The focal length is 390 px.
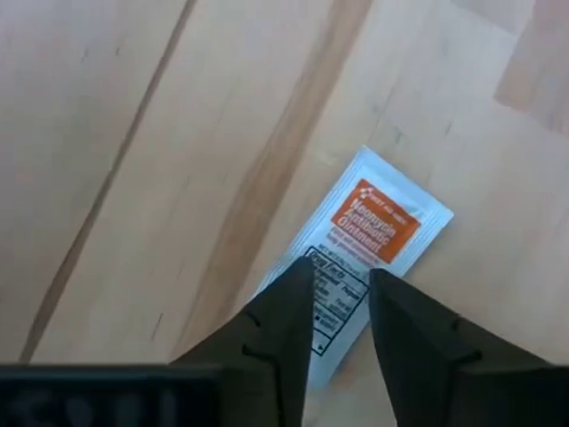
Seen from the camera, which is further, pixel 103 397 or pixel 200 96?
pixel 200 96

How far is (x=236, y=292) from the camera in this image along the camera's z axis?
80mm

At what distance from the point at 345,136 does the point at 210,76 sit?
2.9cm

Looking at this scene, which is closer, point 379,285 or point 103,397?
point 103,397

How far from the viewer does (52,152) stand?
7.8 cm

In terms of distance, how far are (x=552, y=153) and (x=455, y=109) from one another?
0.023 meters

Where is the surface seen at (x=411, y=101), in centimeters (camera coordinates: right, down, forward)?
(2.5, -2.2, 7.5)

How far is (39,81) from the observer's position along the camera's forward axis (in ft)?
0.249

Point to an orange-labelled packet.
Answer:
[360,263]

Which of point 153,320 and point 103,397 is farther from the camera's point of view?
point 153,320

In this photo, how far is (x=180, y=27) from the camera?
74mm

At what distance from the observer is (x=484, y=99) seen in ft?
0.247

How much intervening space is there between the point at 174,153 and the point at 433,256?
0.186 ft

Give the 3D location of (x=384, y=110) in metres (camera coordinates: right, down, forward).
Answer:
(0.020, -0.020, 0.076)

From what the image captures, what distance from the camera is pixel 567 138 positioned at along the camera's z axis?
2.98 inches

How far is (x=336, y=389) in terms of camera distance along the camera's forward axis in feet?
0.267

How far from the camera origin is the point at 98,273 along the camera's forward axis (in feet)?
0.262

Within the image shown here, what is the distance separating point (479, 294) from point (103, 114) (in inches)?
3.34
